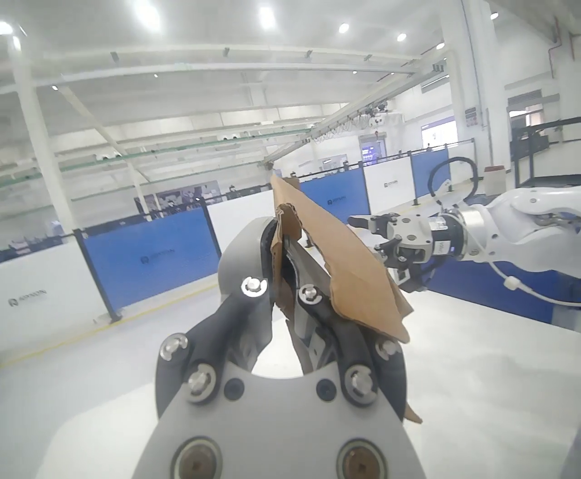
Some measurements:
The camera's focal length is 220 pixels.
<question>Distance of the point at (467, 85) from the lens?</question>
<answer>13.8 ft.</answer>
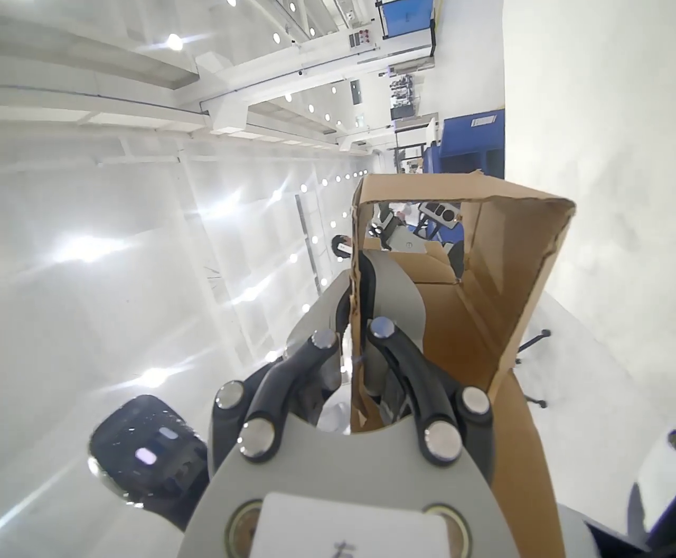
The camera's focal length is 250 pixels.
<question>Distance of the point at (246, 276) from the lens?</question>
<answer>14.2 ft.</answer>
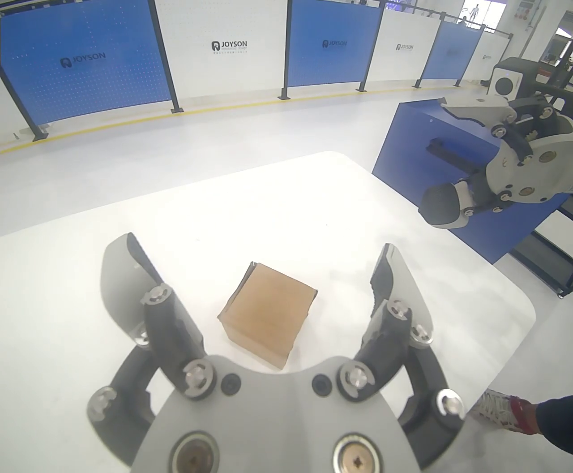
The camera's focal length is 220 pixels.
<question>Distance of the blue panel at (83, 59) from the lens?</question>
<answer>6.0 ft.</answer>
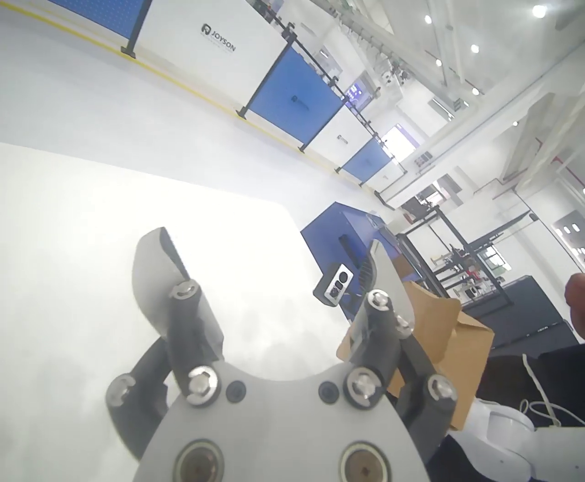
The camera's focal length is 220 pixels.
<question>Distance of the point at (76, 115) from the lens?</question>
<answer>4.2 ft.</answer>
